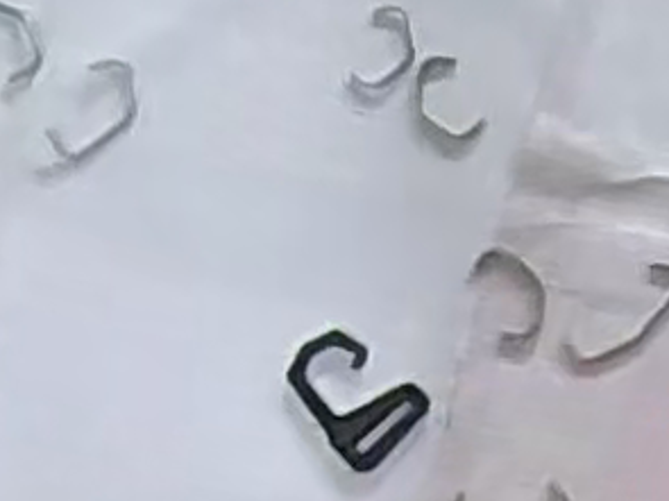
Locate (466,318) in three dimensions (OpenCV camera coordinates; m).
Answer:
(0.039, 0.020, 0.476)

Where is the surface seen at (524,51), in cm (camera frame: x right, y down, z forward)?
(6.1, -6.5, 51.4)

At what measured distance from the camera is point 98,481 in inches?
18.70

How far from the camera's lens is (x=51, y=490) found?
1.568 feet

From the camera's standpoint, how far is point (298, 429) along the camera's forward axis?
18.54 inches

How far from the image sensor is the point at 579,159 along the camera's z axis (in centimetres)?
49.2

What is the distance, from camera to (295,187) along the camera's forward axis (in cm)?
50.7

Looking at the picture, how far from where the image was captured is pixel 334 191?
0.50 meters

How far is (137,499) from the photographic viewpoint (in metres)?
0.47

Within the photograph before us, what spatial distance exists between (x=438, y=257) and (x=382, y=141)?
45mm

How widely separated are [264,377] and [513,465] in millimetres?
80

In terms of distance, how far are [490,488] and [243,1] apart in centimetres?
19.1

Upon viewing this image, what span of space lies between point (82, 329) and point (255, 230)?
2.33 inches

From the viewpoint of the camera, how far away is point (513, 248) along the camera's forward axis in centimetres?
48.3

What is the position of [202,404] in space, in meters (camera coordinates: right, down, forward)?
(-0.038, 0.046, 0.481)

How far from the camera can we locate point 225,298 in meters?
0.49
